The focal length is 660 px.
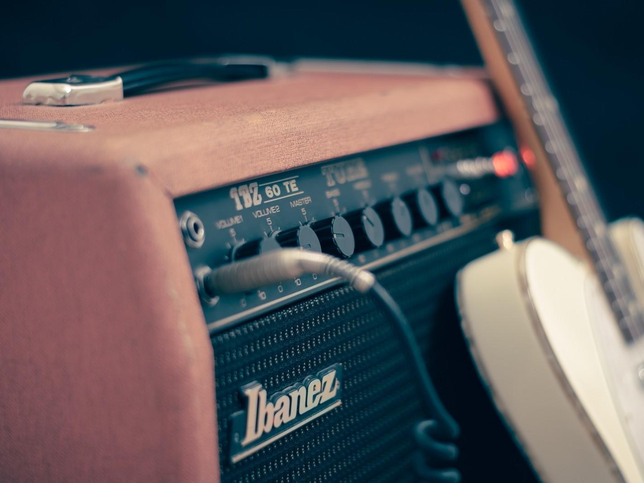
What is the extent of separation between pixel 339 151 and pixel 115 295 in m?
0.24

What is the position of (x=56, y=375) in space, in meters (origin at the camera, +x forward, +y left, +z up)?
(0.39, 0.16, -0.08)

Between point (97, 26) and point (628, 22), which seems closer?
point (97, 26)

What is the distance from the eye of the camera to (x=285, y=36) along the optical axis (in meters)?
1.27

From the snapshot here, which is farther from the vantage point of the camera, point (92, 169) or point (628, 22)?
point (628, 22)

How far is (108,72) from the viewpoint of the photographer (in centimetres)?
79

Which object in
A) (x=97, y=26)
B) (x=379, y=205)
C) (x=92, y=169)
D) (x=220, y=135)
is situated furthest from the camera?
(x=97, y=26)

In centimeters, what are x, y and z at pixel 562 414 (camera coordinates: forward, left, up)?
(61, -23, -16)

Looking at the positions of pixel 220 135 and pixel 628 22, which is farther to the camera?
pixel 628 22

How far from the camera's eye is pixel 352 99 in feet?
1.86

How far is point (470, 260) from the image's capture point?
2.33 ft

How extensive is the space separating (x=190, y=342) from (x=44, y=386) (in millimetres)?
108

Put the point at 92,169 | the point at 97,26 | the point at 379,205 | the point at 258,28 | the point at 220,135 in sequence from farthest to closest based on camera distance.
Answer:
the point at 258,28 > the point at 97,26 > the point at 379,205 > the point at 220,135 > the point at 92,169

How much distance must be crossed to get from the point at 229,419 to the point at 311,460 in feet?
0.35

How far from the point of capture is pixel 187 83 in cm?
74

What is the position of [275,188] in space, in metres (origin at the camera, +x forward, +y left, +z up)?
(0.48, 0.03, 0.04)

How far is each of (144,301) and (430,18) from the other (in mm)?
1182

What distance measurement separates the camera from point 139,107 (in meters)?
0.51

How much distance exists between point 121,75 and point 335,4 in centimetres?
83

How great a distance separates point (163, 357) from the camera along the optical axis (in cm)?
34

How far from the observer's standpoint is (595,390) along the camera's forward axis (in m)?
0.64

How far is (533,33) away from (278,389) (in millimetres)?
1130

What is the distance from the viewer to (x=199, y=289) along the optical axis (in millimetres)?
407
